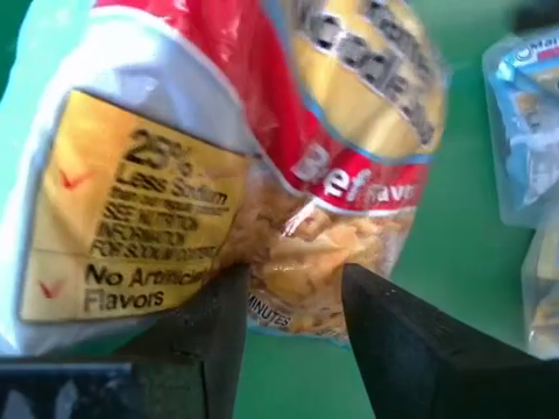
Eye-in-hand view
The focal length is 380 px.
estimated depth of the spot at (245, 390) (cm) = 12.2
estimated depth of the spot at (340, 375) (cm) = 15.6
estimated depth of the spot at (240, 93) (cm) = 7.3
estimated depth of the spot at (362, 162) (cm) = 9.5
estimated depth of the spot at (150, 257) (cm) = 7.0
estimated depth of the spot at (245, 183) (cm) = 8.2
